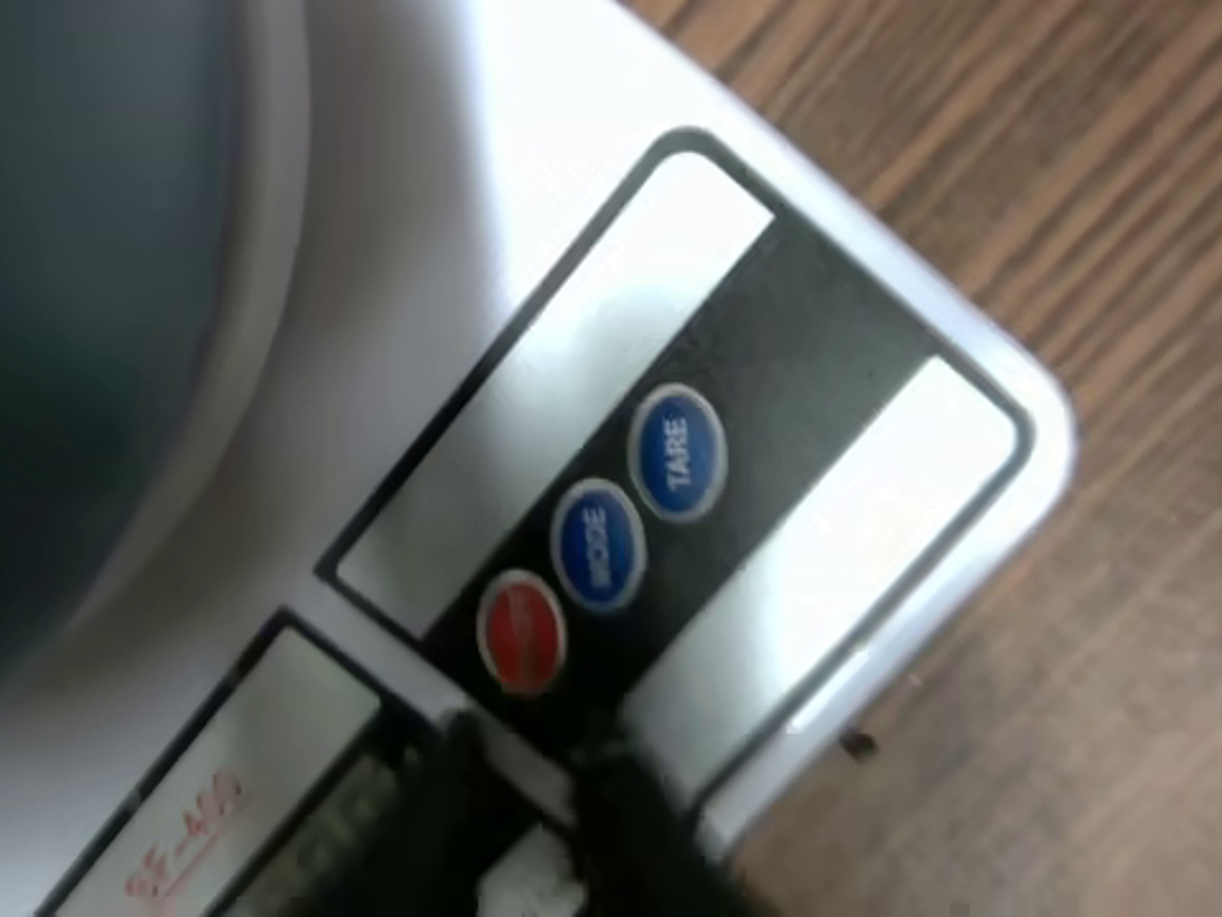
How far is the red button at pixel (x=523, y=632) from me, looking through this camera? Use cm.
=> 10.1 cm
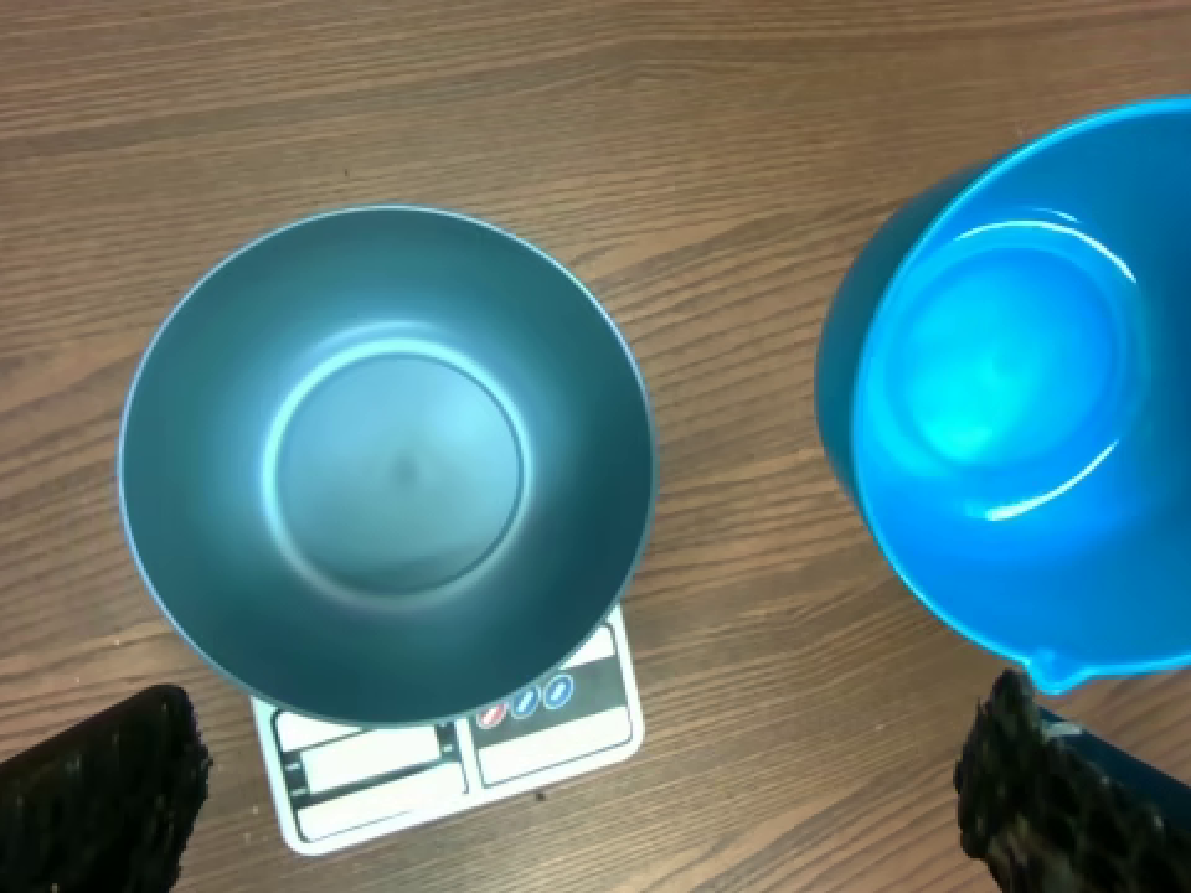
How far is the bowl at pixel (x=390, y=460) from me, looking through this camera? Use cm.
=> 31.7 cm
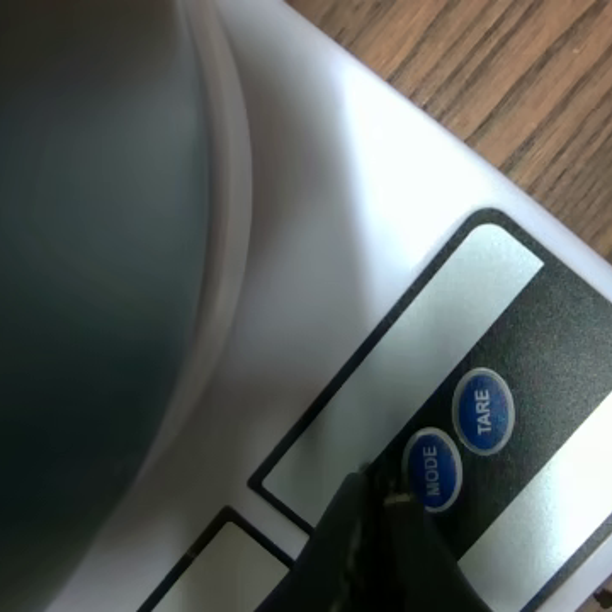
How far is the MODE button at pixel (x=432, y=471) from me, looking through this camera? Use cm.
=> 10.1 cm
